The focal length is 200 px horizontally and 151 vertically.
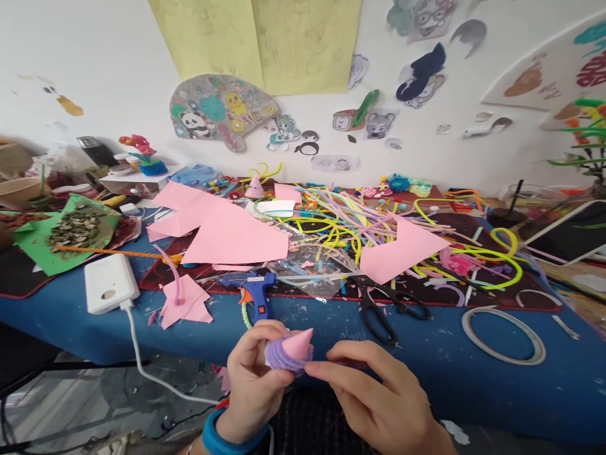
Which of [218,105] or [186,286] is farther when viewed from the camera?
[218,105]

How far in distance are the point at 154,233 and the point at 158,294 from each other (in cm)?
21.4

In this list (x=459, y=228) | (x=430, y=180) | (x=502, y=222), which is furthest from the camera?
(x=430, y=180)

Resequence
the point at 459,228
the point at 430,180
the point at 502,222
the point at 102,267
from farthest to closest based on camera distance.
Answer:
the point at 430,180 > the point at 502,222 > the point at 459,228 > the point at 102,267

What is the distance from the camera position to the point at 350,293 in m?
0.34

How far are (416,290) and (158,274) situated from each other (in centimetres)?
48.2

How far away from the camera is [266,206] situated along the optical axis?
52.2 cm

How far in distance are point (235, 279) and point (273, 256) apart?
0.298 ft

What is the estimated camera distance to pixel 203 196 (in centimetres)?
55.4

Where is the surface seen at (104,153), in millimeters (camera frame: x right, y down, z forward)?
(-683, -336, 654)

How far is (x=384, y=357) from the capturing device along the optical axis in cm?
14.9

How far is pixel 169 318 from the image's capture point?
0.31 metres

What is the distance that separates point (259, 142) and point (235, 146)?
0.08 m

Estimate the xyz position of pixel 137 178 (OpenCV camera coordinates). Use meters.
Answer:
(-0.552, -0.217, 0.636)

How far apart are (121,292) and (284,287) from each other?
282 millimetres

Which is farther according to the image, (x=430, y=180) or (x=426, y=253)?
(x=430, y=180)

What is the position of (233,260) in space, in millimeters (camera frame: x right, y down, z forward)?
(-140, 87, 388)

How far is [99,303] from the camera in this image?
1.002 ft

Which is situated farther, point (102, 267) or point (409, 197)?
point (409, 197)

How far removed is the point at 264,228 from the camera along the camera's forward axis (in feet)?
1.48

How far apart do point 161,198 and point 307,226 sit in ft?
1.45

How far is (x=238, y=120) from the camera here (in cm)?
54.1

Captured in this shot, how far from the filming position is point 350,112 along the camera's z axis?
50.4 cm
